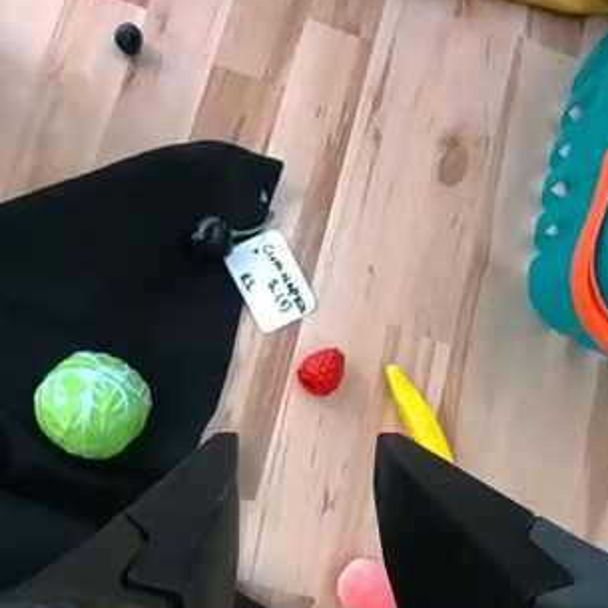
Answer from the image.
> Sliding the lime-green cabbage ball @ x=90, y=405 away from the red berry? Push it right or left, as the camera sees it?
left
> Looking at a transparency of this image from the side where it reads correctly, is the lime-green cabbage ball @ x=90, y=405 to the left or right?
left
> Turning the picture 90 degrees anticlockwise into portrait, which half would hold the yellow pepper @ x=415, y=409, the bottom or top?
top
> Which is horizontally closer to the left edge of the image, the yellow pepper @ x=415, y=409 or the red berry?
the red berry
